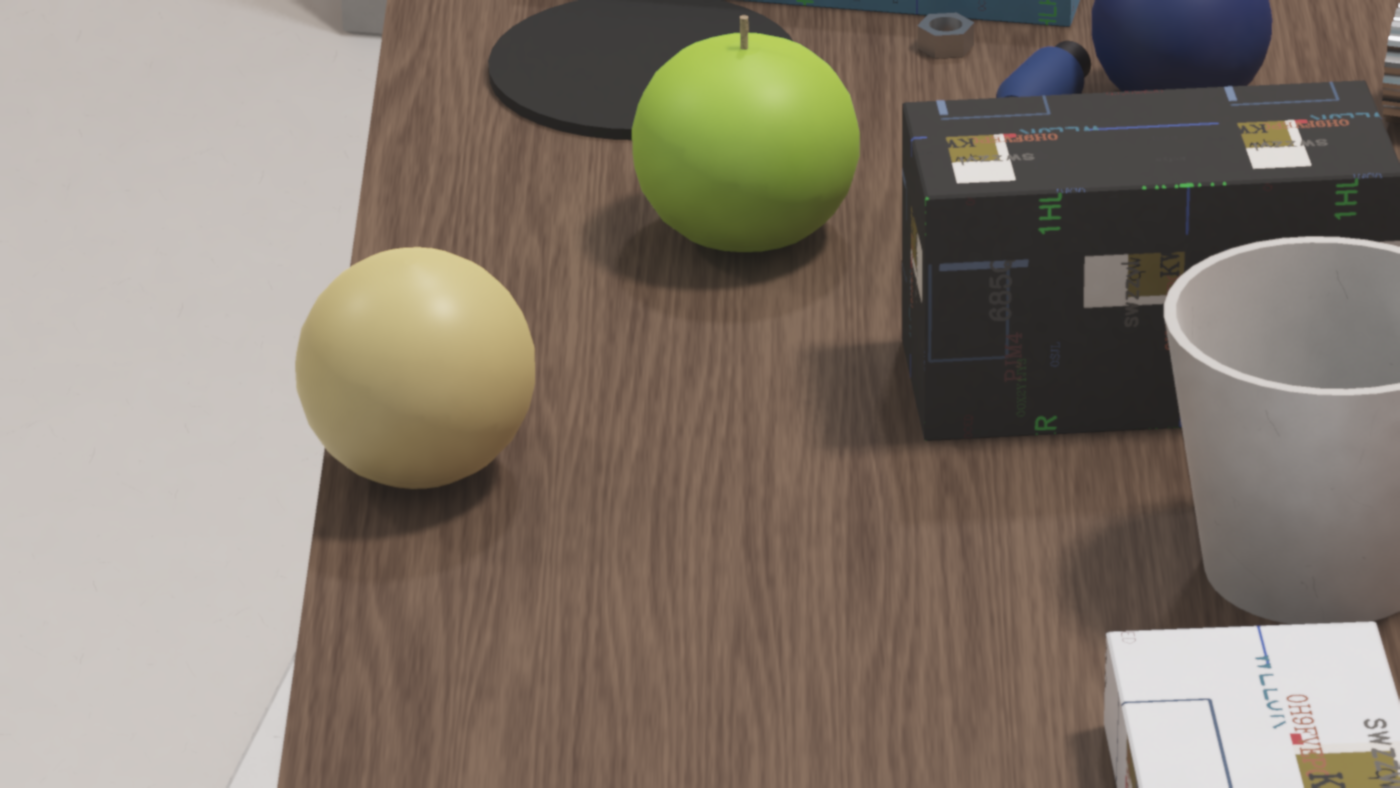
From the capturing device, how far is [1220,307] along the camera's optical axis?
143.5 centimetres

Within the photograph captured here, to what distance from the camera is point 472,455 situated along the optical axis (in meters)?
1.46

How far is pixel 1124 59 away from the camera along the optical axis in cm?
165.6

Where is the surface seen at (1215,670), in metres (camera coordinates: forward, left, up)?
(1.346, -0.130, -0.070)

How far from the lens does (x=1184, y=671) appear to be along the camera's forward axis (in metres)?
1.35

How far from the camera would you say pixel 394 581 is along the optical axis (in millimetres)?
1445

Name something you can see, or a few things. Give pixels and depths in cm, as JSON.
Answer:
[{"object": "box", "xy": [1106, 236], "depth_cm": 147.7}, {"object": "cup", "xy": [1289, 448], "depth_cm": 138.1}]

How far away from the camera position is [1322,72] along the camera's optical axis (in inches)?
67.16

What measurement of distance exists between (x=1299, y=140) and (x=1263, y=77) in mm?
213

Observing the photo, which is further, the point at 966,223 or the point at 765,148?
the point at 765,148

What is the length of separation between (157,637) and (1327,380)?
1197mm

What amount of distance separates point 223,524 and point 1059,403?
1.20 meters

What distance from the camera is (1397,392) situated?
4.492 ft

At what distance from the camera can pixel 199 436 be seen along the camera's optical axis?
2729 mm

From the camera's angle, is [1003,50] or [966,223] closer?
[966,223]

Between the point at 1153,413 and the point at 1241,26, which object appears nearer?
the point at 1153,413

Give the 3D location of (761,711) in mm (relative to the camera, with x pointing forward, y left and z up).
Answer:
(1386, -16, -83)

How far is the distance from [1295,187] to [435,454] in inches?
9.79
